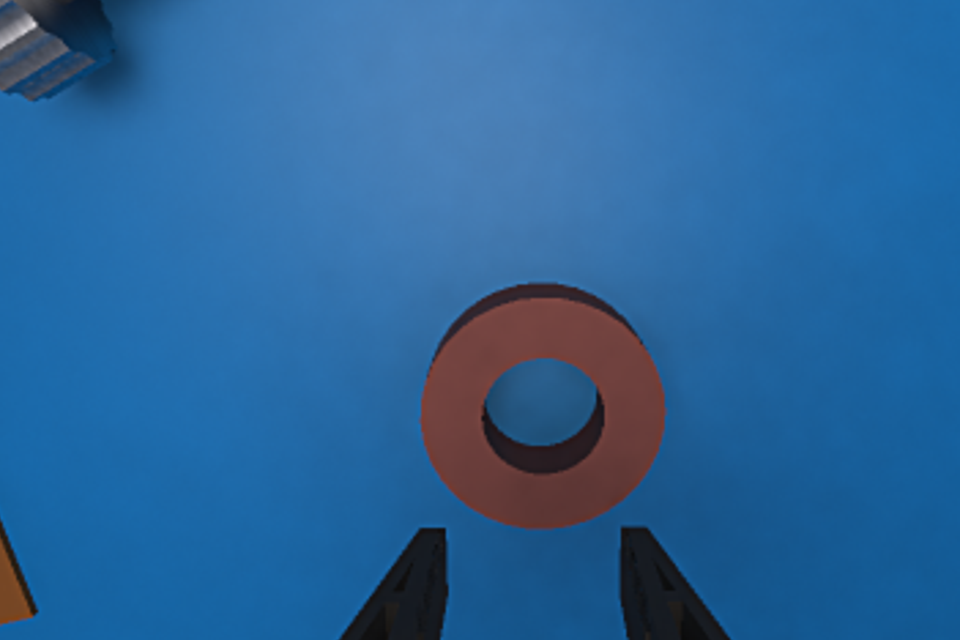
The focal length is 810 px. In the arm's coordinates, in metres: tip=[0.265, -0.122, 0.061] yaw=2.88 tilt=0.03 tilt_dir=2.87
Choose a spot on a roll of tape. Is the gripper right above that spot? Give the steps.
Roll of tape: at (564, 466)
Going straight down, the gripper lands at: (525, 421)
Offset right in the image ≈ 0.010 m
Offset up in the image ≈ -0.007 m
Image right, in the arm's axes = (cos(yaw), sin(yaw)) = (cos(2.88), sin(2.88)) = (-0.966, 0.259)
Image up, in the arm's axes = (-sin(yaw), cos(yaw)) = (-0.259, -0.966)
Move = offset right · image right + offset up · image up = 0.010 · (-0.966, 0.259) + (-0.007) · (-0.259, -0.966) = (-0.008, 0.009) m
New position = tip + move = (0.265, -0.122) + (-0.008, 0.009) = (0.257, -0.113) m
Length of the move = √((-0.008)² + 0.009²) = 0.012 m
Lined up (within 0.02 m)? 0.012 < 0.02, so yes
